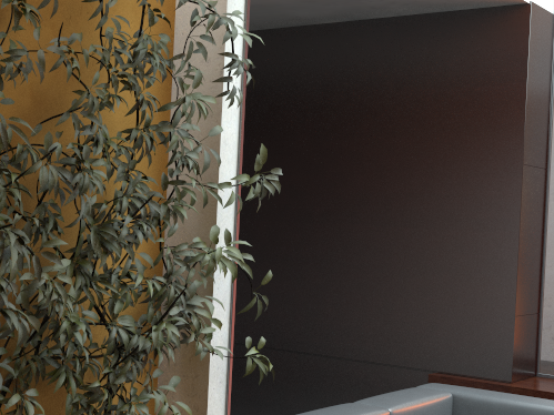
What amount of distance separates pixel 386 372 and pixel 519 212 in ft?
4.64

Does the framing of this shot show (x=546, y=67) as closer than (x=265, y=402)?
Yes

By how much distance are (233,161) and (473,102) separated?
10.4ft

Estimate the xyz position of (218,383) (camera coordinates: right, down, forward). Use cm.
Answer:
(-23, 67, 376)

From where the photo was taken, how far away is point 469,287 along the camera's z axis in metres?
6.55

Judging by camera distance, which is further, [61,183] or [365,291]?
[365,291]

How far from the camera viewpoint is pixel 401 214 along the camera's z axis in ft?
22.4

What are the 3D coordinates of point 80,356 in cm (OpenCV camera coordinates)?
(-70, 53, 345)

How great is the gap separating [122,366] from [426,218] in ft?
12.6

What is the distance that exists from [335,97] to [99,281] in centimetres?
415

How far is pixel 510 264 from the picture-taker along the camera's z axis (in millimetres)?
6407

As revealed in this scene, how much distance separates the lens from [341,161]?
23.3 ft

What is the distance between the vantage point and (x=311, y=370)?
7.17 m

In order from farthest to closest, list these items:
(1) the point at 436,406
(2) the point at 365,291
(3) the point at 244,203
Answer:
(3) the point at 244,203 → (2) the point at 365,291 → (1) the point at 436,406

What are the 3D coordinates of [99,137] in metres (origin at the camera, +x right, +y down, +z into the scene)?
(-0.58, -0.23, 3.18)

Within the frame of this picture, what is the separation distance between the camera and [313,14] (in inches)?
273

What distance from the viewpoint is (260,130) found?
7.48 m

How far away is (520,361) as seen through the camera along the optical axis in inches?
256

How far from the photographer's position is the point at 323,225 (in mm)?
7151

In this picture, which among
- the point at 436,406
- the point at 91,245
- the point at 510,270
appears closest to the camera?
the point at 91,245

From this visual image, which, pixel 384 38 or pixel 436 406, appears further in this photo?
pixel 384 38

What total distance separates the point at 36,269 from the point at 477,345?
174 inches

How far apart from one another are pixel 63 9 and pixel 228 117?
2.49 ft
